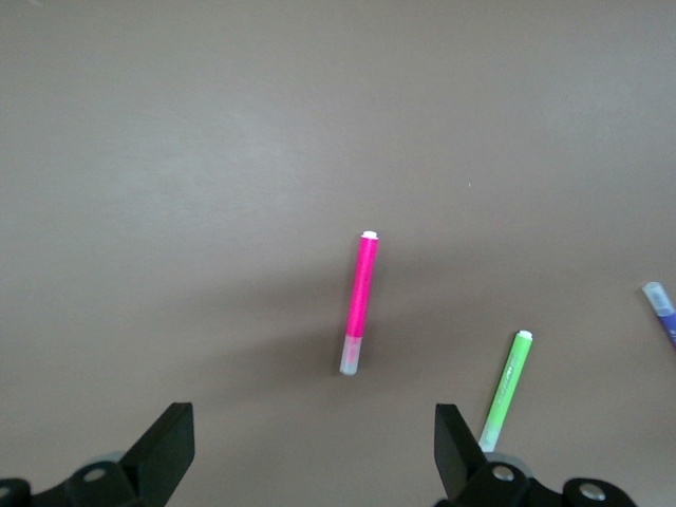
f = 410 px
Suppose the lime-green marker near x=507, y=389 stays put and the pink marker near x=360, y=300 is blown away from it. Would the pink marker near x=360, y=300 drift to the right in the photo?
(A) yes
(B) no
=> (B) no
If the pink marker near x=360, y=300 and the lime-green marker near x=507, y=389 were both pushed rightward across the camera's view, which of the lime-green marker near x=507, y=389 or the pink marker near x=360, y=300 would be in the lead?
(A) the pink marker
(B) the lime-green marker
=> (B) the lime-green marker
